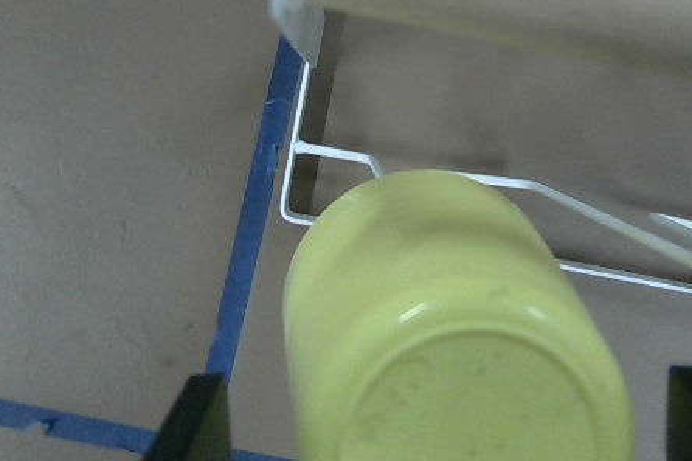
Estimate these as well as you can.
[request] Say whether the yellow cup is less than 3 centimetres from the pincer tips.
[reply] No.
